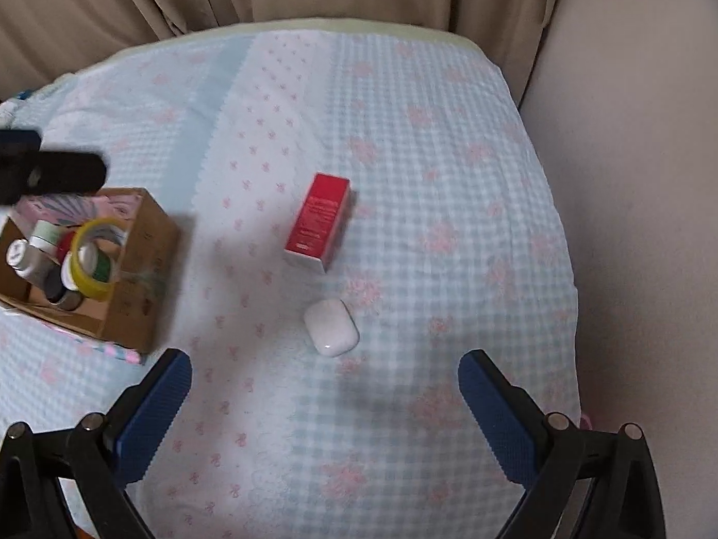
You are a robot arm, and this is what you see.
0.08 m: is the white case seen at (331, 326) wider than that? Return a boolean. -> False
Which one is closer to the lens, the cardboard box seen at (142, 267) or the bed seen at (426, 117), in this image? -> The cardboard box
Compared to 0.02 m, is the red carton seen at (320, 221) wider? Return a boolean. -> True
Need the farther of the red cap seen at (65, 246) and the yellow tape roll seen at (90, 262) from the camera. -> The red cap
Camera-to-red carton seen at (320, 221) range? No need to be exact. -> 0.33 m
